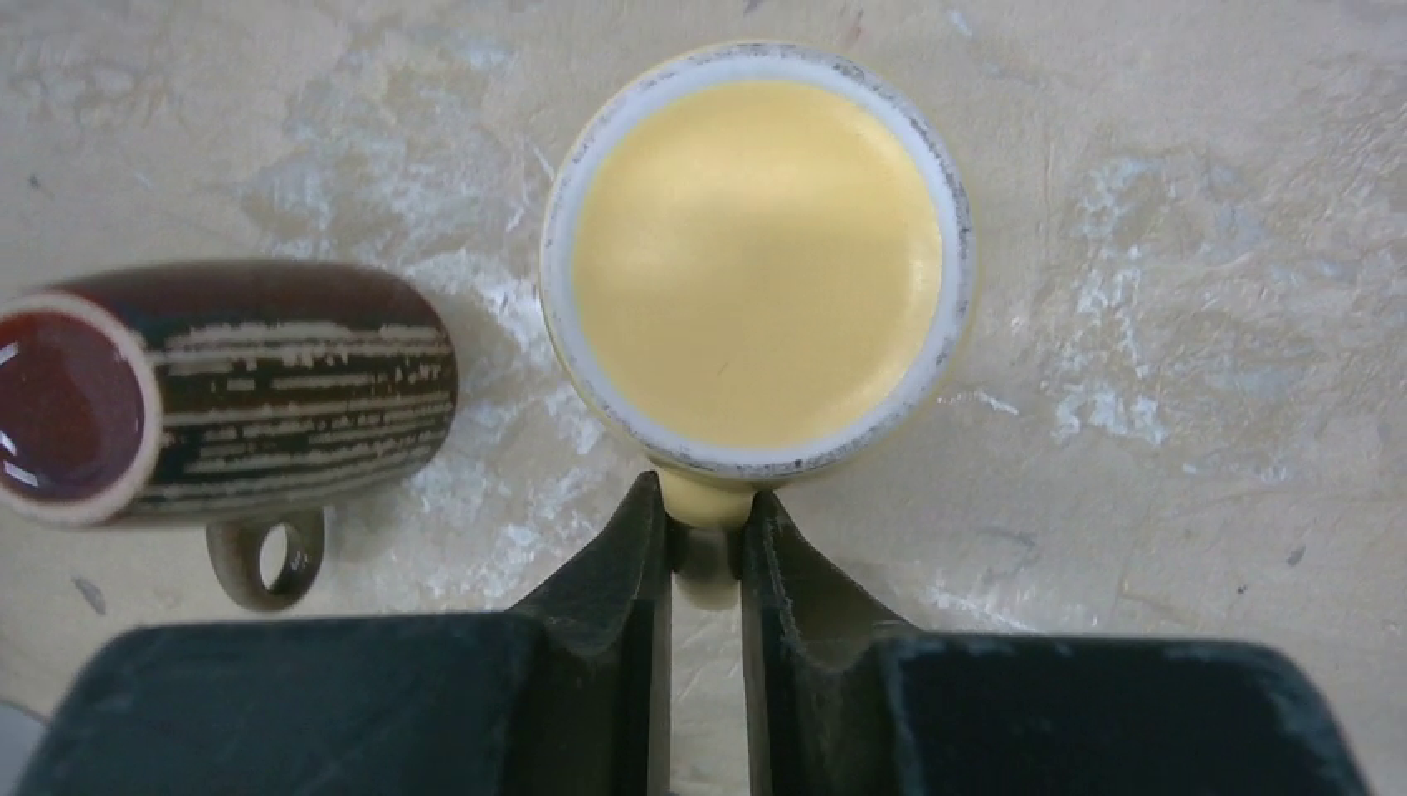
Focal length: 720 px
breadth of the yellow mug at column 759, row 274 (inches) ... 2
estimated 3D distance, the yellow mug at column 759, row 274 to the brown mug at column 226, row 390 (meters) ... 0.11
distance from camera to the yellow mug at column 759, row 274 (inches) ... 3
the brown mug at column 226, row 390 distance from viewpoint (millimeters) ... 134
